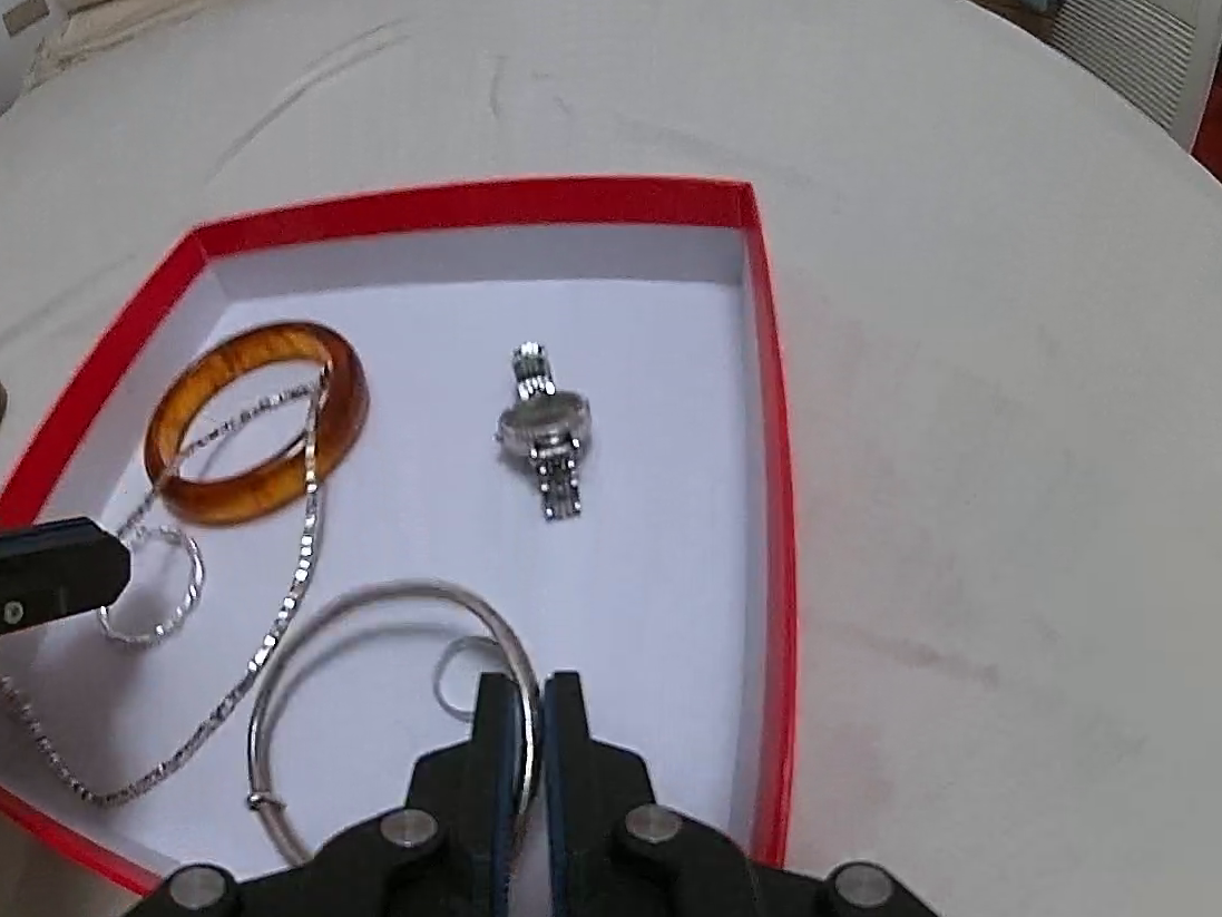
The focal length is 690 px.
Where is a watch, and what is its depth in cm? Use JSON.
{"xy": [546, 433], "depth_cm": 16.7}
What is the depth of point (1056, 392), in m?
0.172
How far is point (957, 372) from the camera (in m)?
0.181
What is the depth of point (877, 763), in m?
0.123
